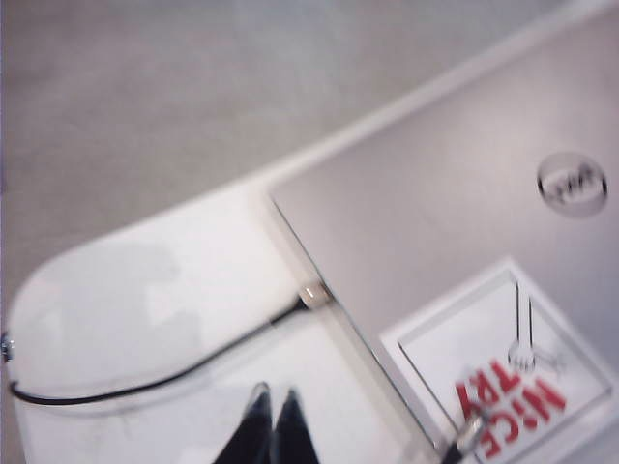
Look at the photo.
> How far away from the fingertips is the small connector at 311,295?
178 millimeters in a straight line.
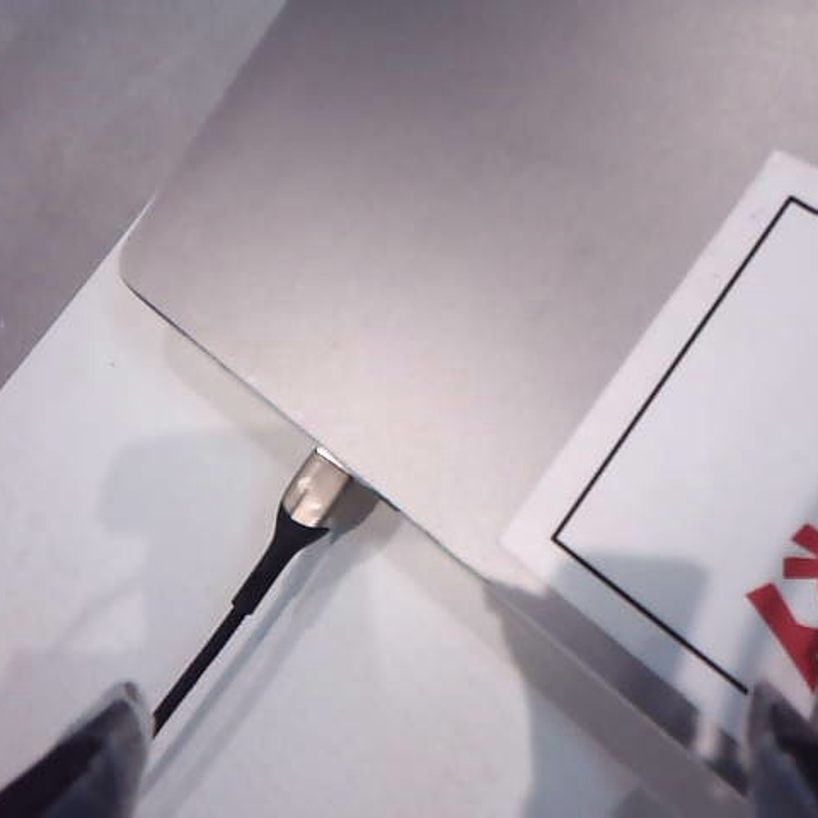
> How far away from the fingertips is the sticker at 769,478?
72 millimeters in a straight line.
